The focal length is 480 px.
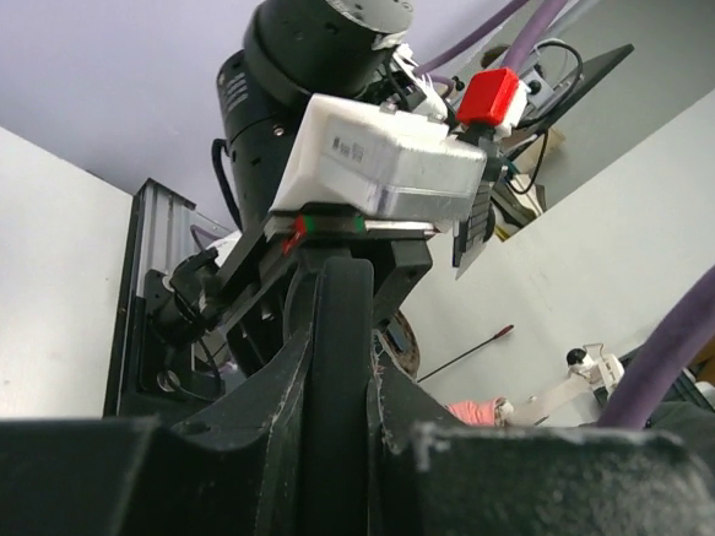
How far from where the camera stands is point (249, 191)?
22.3cm

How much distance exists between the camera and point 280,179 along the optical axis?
219mm

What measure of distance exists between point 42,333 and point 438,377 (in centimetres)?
229.5

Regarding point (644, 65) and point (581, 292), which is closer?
point (581, 292)

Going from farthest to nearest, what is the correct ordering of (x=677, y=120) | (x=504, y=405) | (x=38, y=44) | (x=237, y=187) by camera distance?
(x=677, y=120) → (x=504, y=405) → (x=38, y=44) → (x=237, y=187)

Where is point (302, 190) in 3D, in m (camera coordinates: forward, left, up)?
(0.175, 0.020, 0.028)

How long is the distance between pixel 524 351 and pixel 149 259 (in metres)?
2.07

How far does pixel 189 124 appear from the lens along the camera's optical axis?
77.1 cm

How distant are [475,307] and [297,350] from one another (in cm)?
262.3

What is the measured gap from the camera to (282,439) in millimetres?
65

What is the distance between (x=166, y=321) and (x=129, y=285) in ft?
0.26

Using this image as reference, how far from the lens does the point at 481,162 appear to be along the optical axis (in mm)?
151

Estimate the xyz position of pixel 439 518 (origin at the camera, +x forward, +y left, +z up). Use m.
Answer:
(0.030, -0.005, -0.016)

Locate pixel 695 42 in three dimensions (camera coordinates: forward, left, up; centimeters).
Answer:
(254.7, -179.1, 119.3)

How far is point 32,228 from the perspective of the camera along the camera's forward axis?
1.903 ft

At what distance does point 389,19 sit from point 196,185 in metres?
0.72

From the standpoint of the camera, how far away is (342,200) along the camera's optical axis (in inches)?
7.30

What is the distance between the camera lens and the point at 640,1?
2865mm

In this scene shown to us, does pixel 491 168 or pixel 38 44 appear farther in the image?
pixel 38 44

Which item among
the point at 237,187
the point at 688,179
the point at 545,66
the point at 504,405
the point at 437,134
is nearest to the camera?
the point at 437,134

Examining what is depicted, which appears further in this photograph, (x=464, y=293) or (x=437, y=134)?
(x=464, y=293)

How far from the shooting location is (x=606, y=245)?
91.61 inches

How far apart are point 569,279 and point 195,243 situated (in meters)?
2.05
